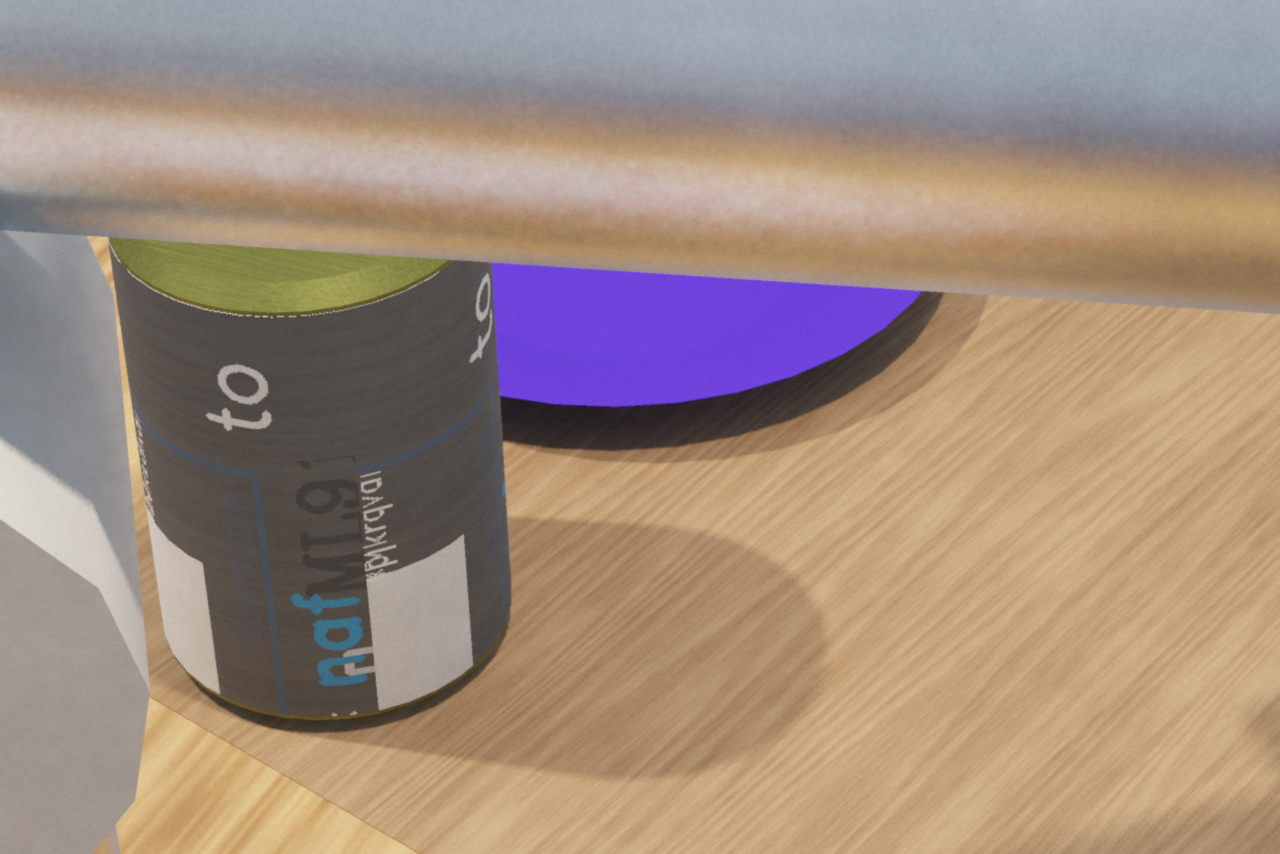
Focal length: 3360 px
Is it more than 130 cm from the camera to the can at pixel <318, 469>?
No.
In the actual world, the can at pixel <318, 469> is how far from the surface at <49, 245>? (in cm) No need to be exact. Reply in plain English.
16 cm or so.
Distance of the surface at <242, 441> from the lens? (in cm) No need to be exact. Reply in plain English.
64 cm.
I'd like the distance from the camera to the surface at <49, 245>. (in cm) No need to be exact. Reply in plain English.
Approximately 49 cm.
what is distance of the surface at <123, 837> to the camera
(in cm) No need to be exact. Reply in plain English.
It's roughly 66 cm from the lens.
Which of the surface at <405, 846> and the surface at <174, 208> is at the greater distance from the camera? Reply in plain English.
The surface at <405, 846> lies farther out.
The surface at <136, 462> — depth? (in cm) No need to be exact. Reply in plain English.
I'd say 76 cm.
